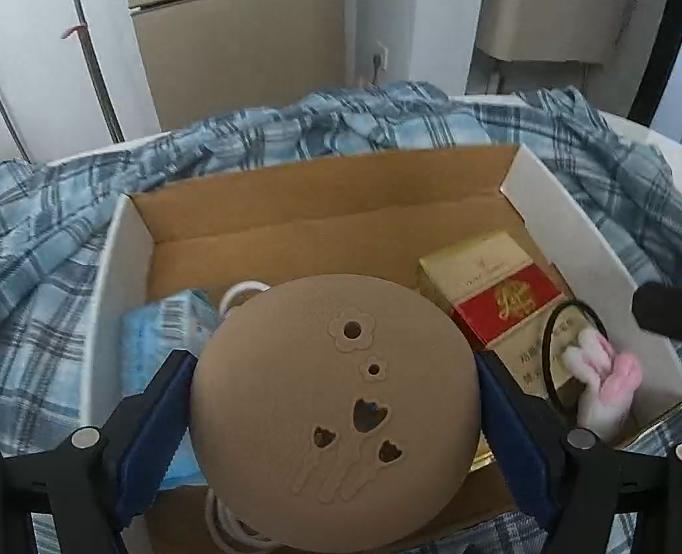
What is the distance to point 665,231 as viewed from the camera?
196mm

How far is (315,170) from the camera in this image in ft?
0.705

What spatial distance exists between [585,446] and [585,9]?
166.0cm

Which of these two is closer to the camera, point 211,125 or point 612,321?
point 612,321

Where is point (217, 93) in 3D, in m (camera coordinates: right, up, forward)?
(-0.317, 0.468, 0.935)

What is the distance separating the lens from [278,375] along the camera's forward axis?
0.100 meters

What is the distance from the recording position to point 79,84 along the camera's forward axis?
1.146 meters

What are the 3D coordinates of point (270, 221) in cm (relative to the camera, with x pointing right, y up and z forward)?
(-4.0, 3.2, 23.0)

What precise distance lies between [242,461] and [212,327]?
0.086 m

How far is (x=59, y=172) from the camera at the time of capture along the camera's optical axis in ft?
0.845

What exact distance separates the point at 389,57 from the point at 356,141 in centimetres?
118.3

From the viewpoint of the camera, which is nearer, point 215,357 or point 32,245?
point 215,357

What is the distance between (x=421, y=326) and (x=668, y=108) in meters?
2.050

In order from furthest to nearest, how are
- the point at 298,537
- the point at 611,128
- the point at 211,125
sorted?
the point at 611,128 → the point at 211,125 → the point at 298,537

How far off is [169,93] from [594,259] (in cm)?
100.8

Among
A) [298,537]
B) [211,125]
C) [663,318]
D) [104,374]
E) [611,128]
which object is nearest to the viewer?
[298,537]

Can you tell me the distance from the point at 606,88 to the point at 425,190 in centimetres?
205.3

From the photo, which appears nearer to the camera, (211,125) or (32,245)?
(32,245)

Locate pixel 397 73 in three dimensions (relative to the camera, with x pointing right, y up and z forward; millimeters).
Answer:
(194, 686, 1244)

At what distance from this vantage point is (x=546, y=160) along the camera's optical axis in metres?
0.256

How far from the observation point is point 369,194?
23.3 cm

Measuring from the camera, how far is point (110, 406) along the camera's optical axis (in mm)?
133

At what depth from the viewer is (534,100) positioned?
35.1 cm
